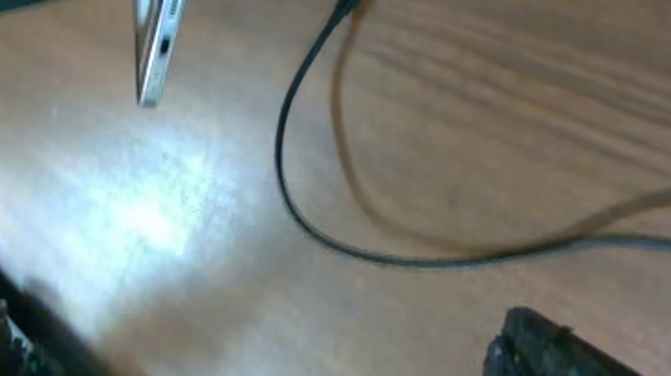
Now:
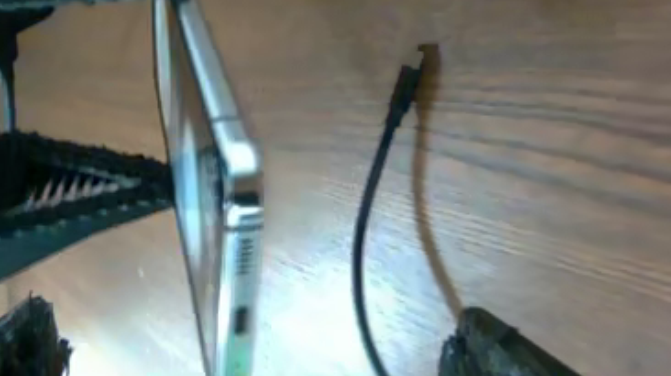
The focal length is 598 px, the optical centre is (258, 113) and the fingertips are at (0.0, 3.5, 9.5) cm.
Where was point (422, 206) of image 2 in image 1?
[338, 85]
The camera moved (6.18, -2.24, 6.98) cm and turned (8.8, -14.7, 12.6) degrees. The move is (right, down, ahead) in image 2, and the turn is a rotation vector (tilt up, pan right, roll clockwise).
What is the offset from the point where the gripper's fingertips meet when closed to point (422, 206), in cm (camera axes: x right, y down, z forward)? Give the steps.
In image 1: (338, 85)
Lens distortion: small
With the camera's turn undone = (338, 85) rotated by (-8.8, 14.7, -12.6) degrees = (504, 142)
Disparity in x = 504 - 422 = 82 px
Pixels from centre = 504 - 258 = 246 px
Depth = (focal length * move right - pixels from centre * move ahead) / disparity = (598 * 6.18 - 246 * 6.98) / 82 = (3695.64 - 1717.08) / 82 = 1978.56 / 82 = 24.1 cm
Right of the camera = (x - centre x) * depth / focal length = (422 - 258) * 24.1 / 598 = 6.6 cm
Down from the camera = (y - centre y) * depth / focal length = (206 - 113) * 24.1 / 598 = 3.7 cm
Offset = (right, down, depth) - fingertips = (6.6, 3.7, 24.1) - (0.0, 3.5, 9.5) = (6.6, 0.2, 14.6) cm
Between the fingers? no
